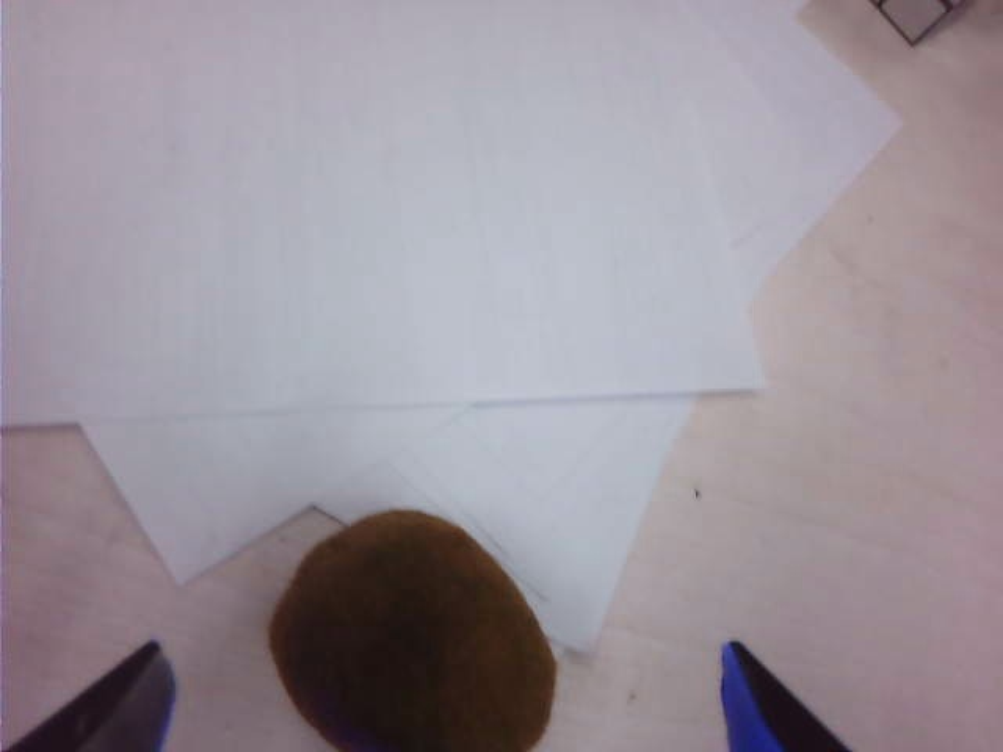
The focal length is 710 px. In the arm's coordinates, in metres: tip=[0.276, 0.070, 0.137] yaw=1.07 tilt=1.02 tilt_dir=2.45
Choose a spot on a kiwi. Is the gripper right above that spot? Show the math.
Kiwi: at (411, 633)
Where the gripper would land: (379, 671)
Error right in the picture ≈ 0.006 m
Error up in the picture ≈ 0.008 m
Picture right, in the arm's axes = (cos(yaw), sin(yaw)) = (cos(1.07), sin(1.07)) = (0.480, 0.877)
Picture up, in the arm's axes = (-sin(yaw), cos(yaw)) = (-0.877, 0.480)
Move = error right × picture right + error up × picture up = 0.006 × (0.480, 0.877) + 0.008 × (-0.877, 0.480) = (-0.004, 0.009) m
Goal = tip + move = (0.276, 0.070) + (-0.004, 0.009) = (0.272, 0.079) m
Length of the move = √((-0.004)² + 0.009²) = 0.010 m
Lined up (within 0.02 m)? 0.010 < 0.02, so yes
